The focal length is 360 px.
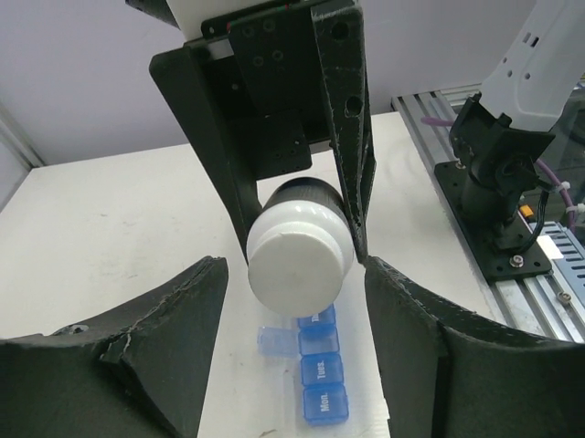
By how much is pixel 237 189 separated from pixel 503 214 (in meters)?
0.35

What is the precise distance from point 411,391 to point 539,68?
323mm

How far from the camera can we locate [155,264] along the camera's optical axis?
0.47 m

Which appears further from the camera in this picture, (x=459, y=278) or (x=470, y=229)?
(x=470, y=229)

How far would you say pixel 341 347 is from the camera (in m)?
0.36

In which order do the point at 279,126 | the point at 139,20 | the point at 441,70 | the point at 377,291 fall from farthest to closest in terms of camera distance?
the point at 441,70 > the point at 139,20 > the point at 279,126 > the point at 377,291

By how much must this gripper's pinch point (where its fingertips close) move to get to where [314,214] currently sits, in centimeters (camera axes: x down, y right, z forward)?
(-2.1, 0.9, 0.6)

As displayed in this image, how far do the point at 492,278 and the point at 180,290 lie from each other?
1.245 feet

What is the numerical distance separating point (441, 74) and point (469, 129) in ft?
1.12

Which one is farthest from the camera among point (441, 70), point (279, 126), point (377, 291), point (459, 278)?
point (441, 70)

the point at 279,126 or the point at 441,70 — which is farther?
the point at 441,70

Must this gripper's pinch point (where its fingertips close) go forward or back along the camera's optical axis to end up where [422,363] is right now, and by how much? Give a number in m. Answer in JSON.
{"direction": "back", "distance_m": 0.067}

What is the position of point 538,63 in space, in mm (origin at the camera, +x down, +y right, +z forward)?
(-134, 206, 297)

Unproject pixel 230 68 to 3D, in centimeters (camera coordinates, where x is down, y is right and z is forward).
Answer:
(-8.0, -3.2, 18.6)

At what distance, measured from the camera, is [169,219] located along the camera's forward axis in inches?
20.82

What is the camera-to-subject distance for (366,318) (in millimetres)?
380

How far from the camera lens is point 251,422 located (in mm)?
327

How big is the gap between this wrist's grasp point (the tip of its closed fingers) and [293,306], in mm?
18

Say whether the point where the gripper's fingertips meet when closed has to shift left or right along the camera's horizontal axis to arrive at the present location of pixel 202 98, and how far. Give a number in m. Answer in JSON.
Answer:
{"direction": "left", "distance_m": 0.044}

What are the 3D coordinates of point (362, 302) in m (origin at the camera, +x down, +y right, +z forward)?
(0.088, 0.076, 0.393)

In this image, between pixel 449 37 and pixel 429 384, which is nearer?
pixel 429 384

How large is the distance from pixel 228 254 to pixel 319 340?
177mm

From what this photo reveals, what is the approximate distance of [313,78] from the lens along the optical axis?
18.6 centimetres

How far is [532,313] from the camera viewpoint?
0.36 meters

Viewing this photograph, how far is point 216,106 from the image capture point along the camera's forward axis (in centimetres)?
18.3

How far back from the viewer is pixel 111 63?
1.982 ft

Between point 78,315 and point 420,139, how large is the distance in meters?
0.55
